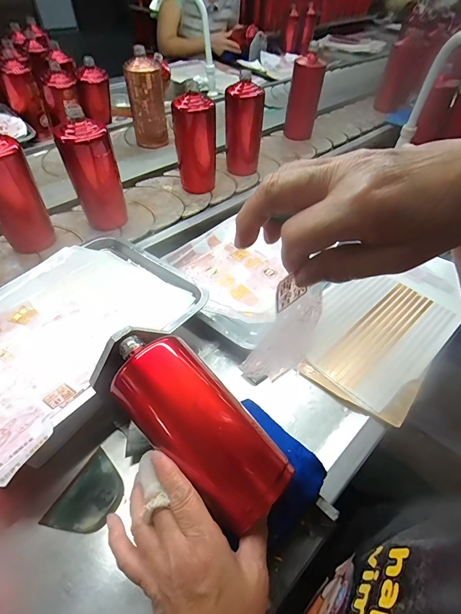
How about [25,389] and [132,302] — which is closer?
[25,389]

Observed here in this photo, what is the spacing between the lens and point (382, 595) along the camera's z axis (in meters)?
0.195

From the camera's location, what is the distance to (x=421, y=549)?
0.190 m

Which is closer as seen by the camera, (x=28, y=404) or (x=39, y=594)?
(x=39, y=594)

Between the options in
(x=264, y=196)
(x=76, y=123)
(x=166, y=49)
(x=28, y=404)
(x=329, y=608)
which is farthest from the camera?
(x=166, y=49)

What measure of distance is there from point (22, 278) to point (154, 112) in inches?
22.90

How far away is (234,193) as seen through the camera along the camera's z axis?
761 mm

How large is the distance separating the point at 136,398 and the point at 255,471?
12.1 cm

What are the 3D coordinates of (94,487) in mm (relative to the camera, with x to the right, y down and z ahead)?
(-142, 191, 336)

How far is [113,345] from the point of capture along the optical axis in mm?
328

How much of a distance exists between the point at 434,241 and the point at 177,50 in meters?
1.976

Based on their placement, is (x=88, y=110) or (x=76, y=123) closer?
(x=76, y=123)

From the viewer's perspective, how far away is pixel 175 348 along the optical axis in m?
0.317

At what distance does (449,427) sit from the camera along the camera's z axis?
90.4 cm

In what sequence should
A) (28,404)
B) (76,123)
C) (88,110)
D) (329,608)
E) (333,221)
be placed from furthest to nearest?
(88,110), (76,123), (28,404), (329,608), (333,221)

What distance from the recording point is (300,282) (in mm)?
198

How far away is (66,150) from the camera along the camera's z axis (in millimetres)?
544

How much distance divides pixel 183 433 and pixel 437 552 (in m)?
0.189

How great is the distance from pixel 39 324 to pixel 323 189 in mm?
426

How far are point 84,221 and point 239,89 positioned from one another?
42.7 cm

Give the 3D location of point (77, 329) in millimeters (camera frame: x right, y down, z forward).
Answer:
(-207, 32, 446)

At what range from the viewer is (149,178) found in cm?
78.6

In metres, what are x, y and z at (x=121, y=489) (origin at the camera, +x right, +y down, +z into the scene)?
(-0.115, 0.195, 0.339)
